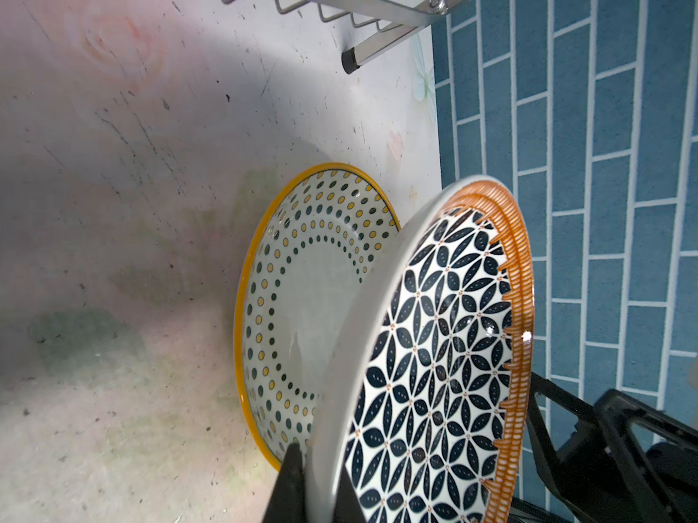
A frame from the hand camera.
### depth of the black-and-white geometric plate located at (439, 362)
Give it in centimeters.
Approximately 17.8 cm.

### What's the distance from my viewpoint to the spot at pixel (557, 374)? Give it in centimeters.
Approximately 53.0 cm.

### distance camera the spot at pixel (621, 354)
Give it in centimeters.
Approximately 47.9 cm.

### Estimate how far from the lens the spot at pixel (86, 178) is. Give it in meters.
Approximately 0.111 m.

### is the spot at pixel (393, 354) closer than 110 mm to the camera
No.

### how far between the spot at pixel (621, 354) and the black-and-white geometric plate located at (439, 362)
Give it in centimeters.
Approximately 46.3 cm.

